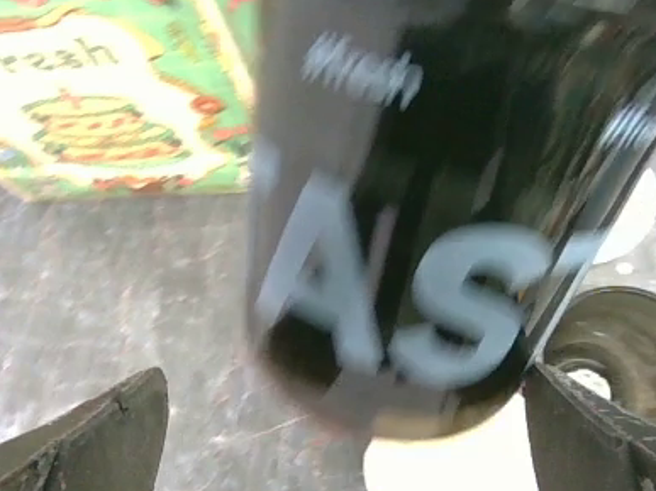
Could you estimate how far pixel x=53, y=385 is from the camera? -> Approximately 46.6cm.
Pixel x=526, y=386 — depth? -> It's roughly 14.6cm from the lens.
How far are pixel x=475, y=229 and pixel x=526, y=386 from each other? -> 5.7cm
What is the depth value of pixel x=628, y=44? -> 9.0cm.
